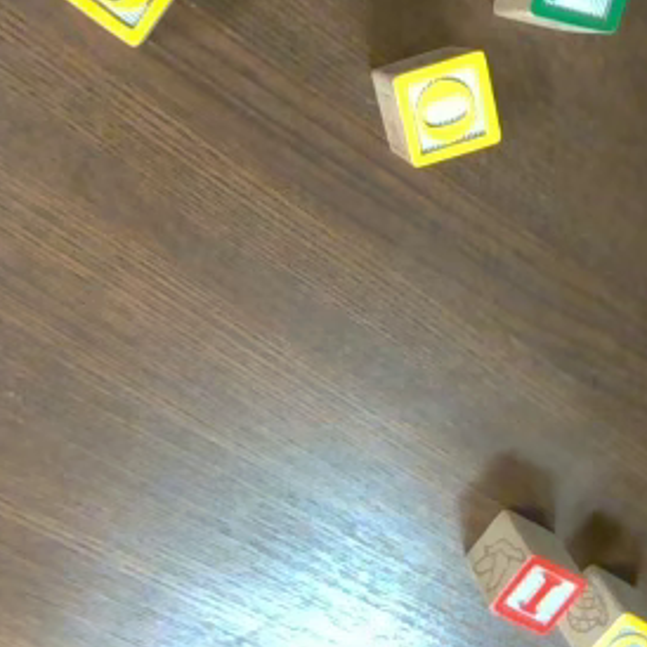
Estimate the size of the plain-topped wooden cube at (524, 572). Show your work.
True size: about 4.0 cm
Edges: (493, 611), (554, 536)
Apparent size = sqrt((554 - 493)^2 + (611 - 536)^2) = 97 px
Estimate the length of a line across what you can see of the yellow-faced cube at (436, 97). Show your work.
True size: about 3.3 cm
Edges: (424, 54), (453, 156)
Apparent size = sqrt((453 - 424)^2 + (156 - 54)^2) = 106 px
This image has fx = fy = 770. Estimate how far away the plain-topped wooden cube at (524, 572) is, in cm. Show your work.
Distance = focal length * true size / apparent size = 770 * 4.0 / 97 = 31.8 cm
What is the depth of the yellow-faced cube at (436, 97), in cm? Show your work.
Distance = focal length * true size / apparent size = 770 * 3.3 / 106 = 24.0 cm
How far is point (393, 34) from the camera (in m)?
0.26
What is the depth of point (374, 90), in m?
0.27
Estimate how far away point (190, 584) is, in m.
0.32
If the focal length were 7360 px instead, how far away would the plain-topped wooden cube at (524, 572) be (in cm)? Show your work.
Distance = focal length * true size / apparent size = 7360 * 4.0 / 97 = 303.5 cm
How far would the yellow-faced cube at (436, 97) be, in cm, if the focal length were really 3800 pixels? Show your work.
Distance = focal length * true size / apparent size = 3800 * 3.3 / 106 = 118.3 cm
